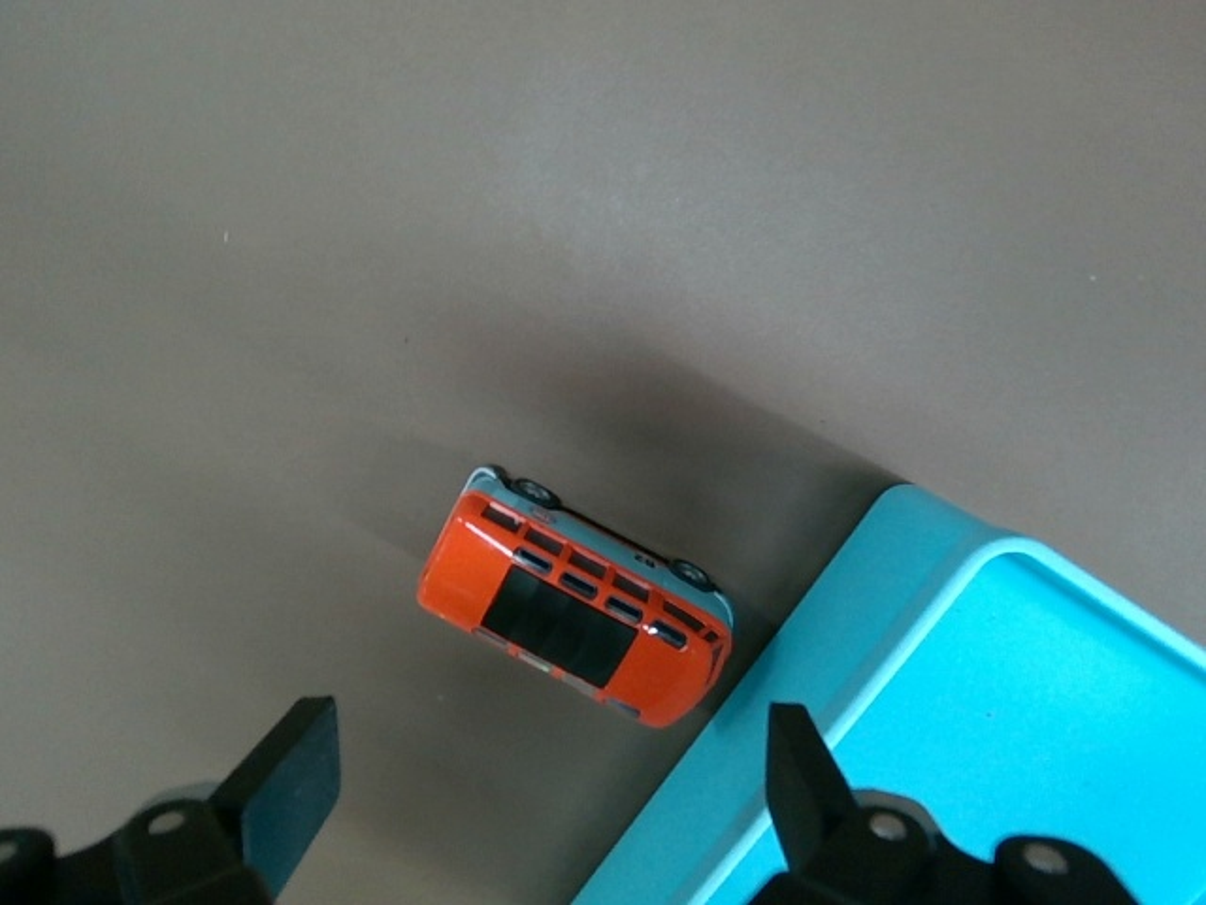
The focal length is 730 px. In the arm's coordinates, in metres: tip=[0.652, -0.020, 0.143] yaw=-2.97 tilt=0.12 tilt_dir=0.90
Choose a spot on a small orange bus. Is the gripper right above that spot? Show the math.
Small orange bus: at (575, 623)
Where the gripper would land: (599, 568)
Offset right in the picture ~ -0.007 m
Offset up in the picture ~ -0.016 m
Picture right, in the arm's axes = (cos(yaw), sin(yaw)) = (cos(-2.97), sin(-2.97)) = (-0.985, -0.171)
Picture up, in the arm's axes = (-sin(yaw), cos(yaw)) = (0.171, -0.985)
Move = offset right * picture right + offset up * picture up = -0.007 * (-0.985, -0.171) + (-0.016) * (0.171, -0.985) = (0.004, 0.017) m
Target = tip + move = (0.652, -0.020) + (0.004, 0.017) = (0.656, -0.003) m
Distance to move = sqrt(0.004**2 + 0.017**2) = 0.017 m
Lined up (within 0.02 m)? 0.017 < 0.02, so yes
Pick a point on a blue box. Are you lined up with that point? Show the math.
Blue box: at (982, 753)
Where the gripper would land: (599, 568)
Offset right in the picture ~ 0.159 m
Offset up in the picture ~ -0.095 m
Picture right, in the arm's axes = (cos(yaw), sin(yaw)) = (cos(-2.97), sin(-2.97)) = (-0.985, -0.171)
Picture up, in the arm's axes = (-sin(yaw), cos(yaw)) = (0.171, -0.985)
Move = offset right * picture right + offset up * picture up = 0.159 * (-0.985, -0.171) + (-0.095) * (0.171, -0.985) = (-0.173, 0.066) m
Target = tip + move = (0.652, -0.020) + (-0.173, 0.066) = (0.479, 0.046) m
Distance to move = sqrt((-0.173)**2 + 0.066**2) = 0.185 m
Lined up (within 0.02 m)? 0.185 >= 0.02, so no
